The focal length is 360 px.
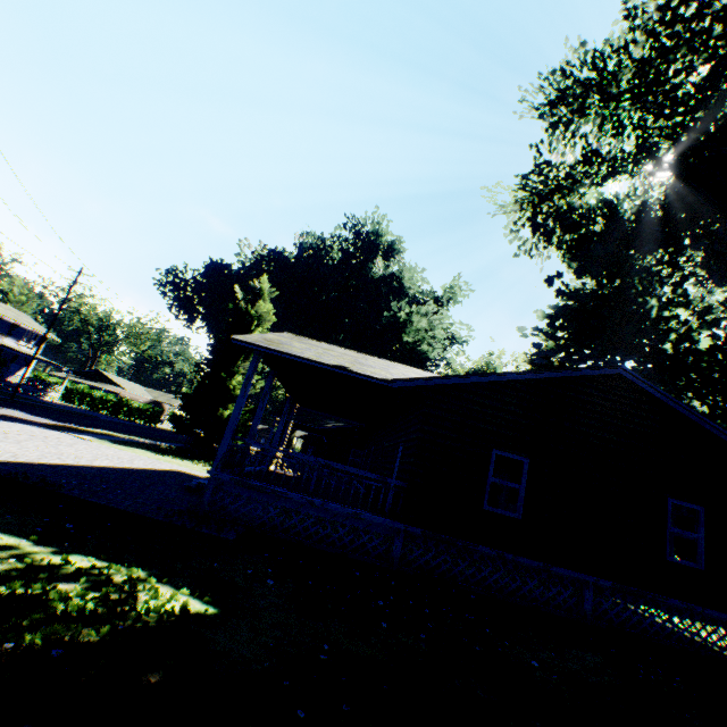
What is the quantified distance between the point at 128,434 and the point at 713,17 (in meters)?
35.9

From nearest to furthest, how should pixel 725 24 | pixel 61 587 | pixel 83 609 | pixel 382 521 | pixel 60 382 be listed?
pixel 83 609, pixel 61 587, pixel 382 521, pixel 725 24, pixel 60 382

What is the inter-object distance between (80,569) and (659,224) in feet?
63.5

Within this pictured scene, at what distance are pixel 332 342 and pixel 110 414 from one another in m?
36.5

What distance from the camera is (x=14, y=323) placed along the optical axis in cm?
4469

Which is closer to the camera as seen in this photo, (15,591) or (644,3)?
(15,591)

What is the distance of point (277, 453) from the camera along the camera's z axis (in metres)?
18.3

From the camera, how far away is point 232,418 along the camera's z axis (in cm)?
969

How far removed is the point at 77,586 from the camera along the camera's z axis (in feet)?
13.5

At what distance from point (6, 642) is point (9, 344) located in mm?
57787

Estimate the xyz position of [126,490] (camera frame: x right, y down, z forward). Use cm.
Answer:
(-623, 333, 955)

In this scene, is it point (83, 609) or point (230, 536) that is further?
point (230, 536)

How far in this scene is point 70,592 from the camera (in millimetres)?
4062

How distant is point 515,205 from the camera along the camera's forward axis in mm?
21281

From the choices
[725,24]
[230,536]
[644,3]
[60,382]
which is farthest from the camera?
[60,382]

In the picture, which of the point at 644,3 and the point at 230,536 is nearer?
the point at 230,536

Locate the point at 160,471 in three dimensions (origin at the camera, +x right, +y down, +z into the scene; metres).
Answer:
(-7.85, 4.20, 14.07)

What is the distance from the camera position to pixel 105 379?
221 ft

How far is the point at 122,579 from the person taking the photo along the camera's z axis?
15.4 ft

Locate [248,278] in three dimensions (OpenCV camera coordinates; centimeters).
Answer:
(-1670, -1226, 5266)

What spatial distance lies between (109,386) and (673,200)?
77.4m

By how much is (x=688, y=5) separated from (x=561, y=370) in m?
19.2

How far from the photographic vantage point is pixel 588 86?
1694cm
